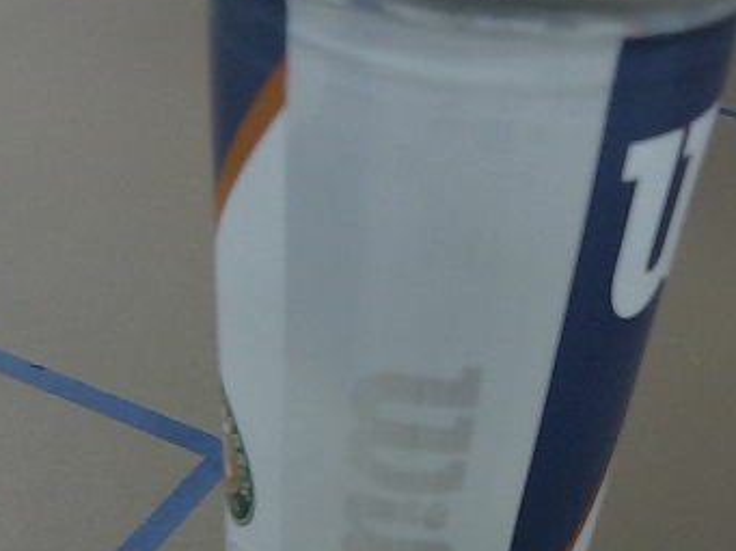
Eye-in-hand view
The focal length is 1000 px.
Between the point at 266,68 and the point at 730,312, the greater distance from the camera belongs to the point at 730,312.
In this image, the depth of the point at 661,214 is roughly 13.5 cm.
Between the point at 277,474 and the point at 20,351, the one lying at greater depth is the point at 20,351.
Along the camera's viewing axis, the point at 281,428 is 15.7 cm out.
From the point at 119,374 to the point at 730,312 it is 25.6 cm.
